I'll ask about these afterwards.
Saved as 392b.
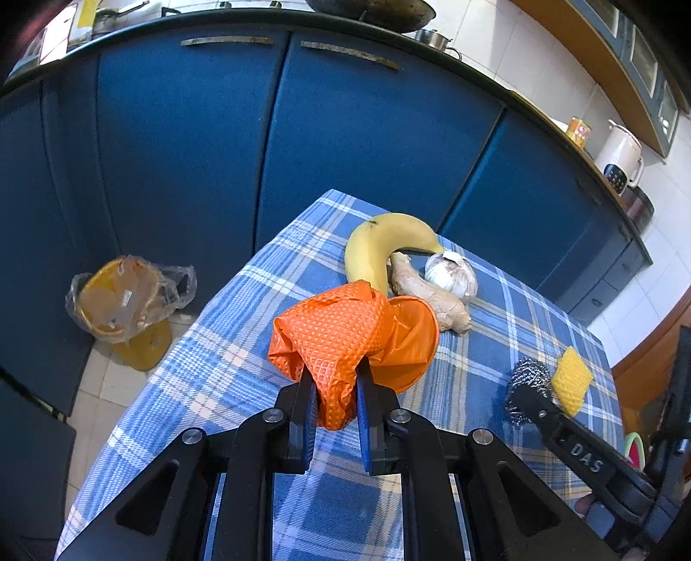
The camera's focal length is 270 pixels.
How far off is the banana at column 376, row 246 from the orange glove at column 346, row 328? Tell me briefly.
About 116 millimetres apart.

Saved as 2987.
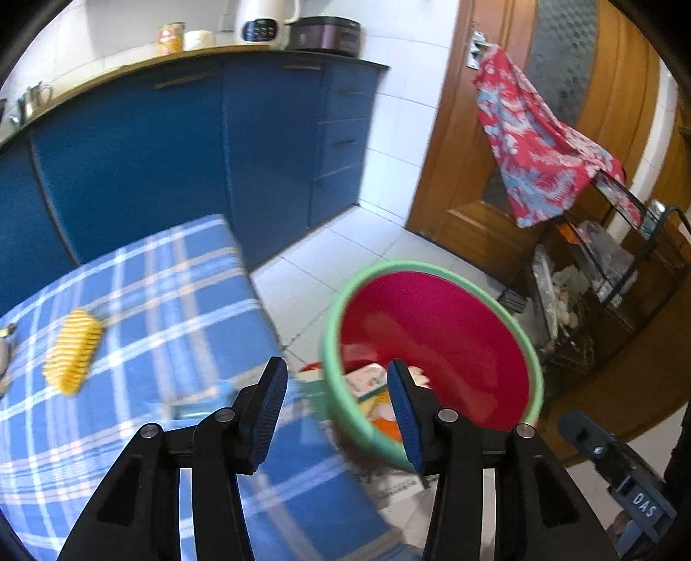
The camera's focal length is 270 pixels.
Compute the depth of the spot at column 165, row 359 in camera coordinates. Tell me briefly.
182 millimetres, roughly.

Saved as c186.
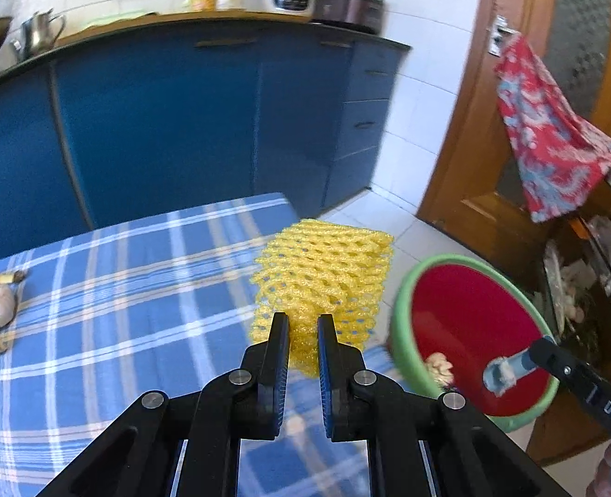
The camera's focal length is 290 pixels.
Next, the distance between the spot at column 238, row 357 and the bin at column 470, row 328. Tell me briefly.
roughly 385 millimetres

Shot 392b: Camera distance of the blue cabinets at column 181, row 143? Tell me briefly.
352 millimetres, roughly.

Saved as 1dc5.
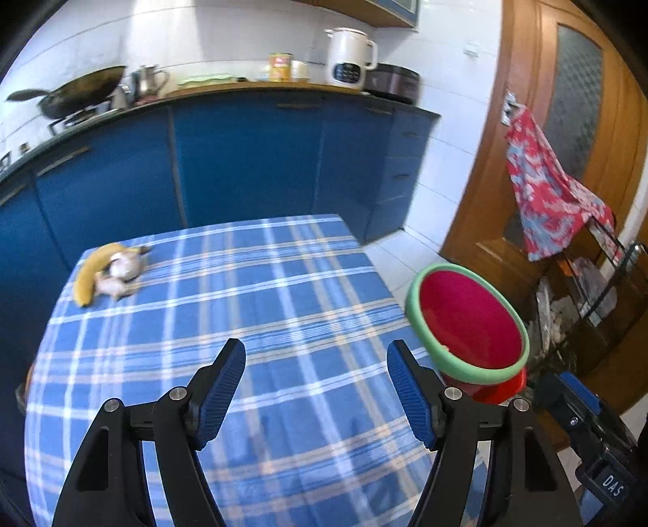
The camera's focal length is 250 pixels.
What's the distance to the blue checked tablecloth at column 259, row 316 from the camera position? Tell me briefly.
Close to 294 millimetres.

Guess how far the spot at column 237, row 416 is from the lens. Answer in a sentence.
Its depth is about 202 millimetres.

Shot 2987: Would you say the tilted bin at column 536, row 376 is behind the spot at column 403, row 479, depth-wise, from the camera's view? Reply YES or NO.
NO

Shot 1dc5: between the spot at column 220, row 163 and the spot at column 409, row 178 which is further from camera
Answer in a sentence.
It's the spot at column 409, row 178.

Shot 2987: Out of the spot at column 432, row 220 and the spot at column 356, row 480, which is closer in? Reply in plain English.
The spot at column 356, row 480, by the look of it.

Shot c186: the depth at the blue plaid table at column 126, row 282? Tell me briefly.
Around 247 millimetres.

